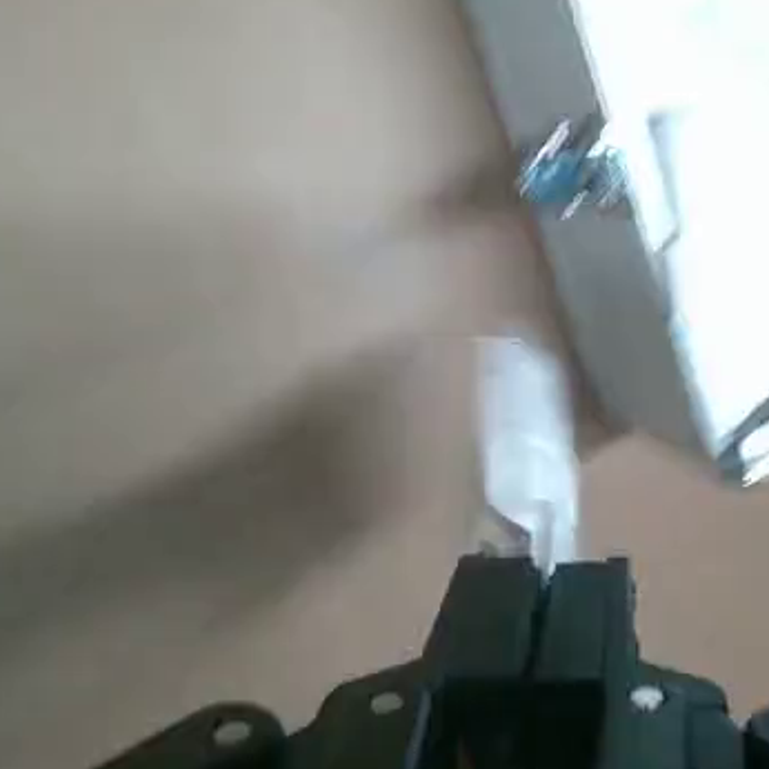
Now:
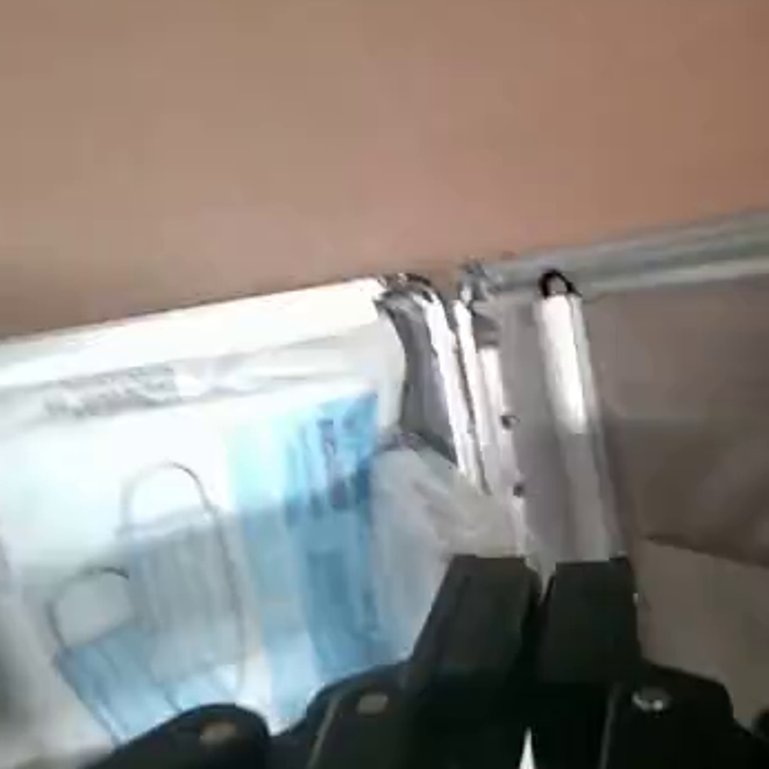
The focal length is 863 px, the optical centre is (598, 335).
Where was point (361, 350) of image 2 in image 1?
out of view
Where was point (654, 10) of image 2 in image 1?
out of view
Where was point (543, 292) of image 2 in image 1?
out of view
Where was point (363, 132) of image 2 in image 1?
out of view
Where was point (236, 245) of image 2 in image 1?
out of view
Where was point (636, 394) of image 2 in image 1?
out of view
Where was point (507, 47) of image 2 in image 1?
out of view
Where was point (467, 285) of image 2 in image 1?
out of view
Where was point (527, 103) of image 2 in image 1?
out of view
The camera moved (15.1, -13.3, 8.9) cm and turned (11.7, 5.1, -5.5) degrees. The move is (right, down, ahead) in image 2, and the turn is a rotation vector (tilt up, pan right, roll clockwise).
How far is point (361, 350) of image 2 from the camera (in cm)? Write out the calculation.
Match in image 1: out of view, so can't triangulate
Depth ~ 26.7 cm
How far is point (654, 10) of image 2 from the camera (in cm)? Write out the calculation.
Match in image 1: out of view, so can't triangulate
Depth ~ 43.5 cm
